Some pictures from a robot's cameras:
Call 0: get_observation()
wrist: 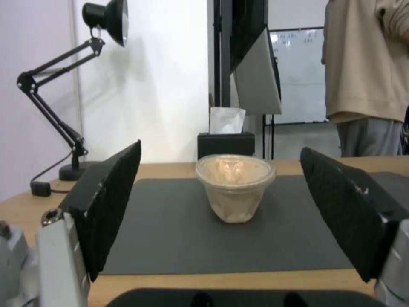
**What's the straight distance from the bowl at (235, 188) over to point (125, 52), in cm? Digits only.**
74.0

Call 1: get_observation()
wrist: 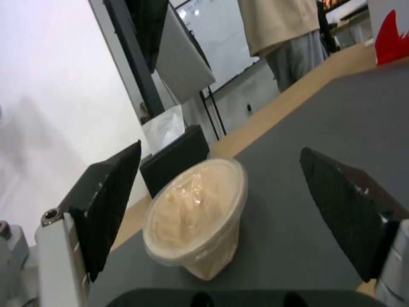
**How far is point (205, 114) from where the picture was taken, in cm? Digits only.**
296.9

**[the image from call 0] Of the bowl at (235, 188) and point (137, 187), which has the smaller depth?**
bowl at (235, 188)

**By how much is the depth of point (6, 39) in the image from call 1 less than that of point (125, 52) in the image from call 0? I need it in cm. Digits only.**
24.1

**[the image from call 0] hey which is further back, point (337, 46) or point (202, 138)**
point (337, 46)

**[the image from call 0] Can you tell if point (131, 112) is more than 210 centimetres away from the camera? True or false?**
false

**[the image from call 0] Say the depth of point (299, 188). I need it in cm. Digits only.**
53.5

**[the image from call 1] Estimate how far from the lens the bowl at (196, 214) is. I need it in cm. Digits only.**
36.0

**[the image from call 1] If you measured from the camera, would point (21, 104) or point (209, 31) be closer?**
point (21, 104)

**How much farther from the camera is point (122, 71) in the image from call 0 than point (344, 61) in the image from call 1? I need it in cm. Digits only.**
13.6

